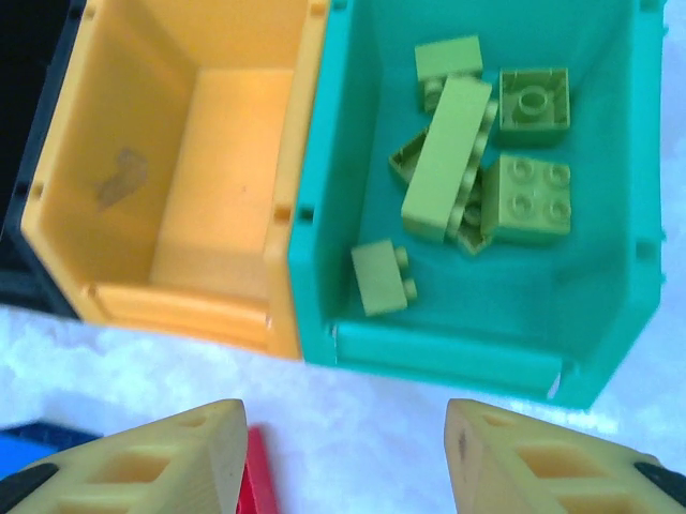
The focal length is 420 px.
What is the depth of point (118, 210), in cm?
21.9
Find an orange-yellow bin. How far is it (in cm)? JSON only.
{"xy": [213, 193], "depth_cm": 25.1}
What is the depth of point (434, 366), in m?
0.176
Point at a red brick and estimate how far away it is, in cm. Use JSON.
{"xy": [257, 470], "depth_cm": 20.4}
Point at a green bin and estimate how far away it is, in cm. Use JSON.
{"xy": [429, 359], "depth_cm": 17.5}
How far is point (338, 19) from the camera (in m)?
0.168
